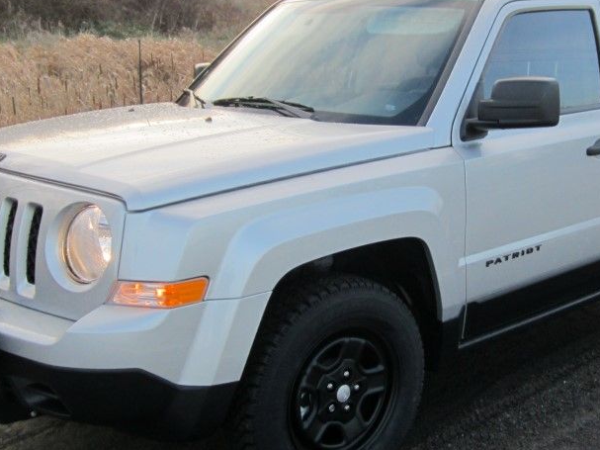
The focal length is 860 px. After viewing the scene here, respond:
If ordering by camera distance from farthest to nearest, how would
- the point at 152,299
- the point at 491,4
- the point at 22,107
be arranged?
the point at 22,107 → the point at 491,4 → the point at 152,299

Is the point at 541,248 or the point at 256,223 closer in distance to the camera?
the point at 256,223

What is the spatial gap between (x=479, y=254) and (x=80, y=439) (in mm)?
1914

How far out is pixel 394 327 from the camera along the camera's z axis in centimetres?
331

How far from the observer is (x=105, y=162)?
305cm

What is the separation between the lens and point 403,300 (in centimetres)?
359

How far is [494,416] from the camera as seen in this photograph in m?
3.93

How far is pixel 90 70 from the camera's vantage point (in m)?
8.94

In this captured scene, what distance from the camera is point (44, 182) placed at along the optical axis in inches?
119

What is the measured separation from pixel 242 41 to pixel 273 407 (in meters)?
2.36

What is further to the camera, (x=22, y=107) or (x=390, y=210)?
(x=22, y=107)

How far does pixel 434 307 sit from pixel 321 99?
106 cm

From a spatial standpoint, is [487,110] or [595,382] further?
[595,382]

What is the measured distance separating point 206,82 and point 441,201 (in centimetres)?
169

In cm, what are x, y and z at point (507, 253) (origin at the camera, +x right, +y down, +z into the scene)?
(92, 13, 372)

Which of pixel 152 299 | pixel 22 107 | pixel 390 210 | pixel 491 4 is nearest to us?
pixel 152 299

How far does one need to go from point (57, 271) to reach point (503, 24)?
2.21 m

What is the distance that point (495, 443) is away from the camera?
3680 millimetres

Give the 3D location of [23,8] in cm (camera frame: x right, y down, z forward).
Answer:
(-697, -548, 2227)

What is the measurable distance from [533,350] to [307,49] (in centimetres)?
210

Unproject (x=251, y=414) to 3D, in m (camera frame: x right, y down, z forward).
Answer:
(-0.16, 0.65, 2.97)

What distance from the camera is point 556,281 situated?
4.04m

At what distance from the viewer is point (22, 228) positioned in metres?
3.01
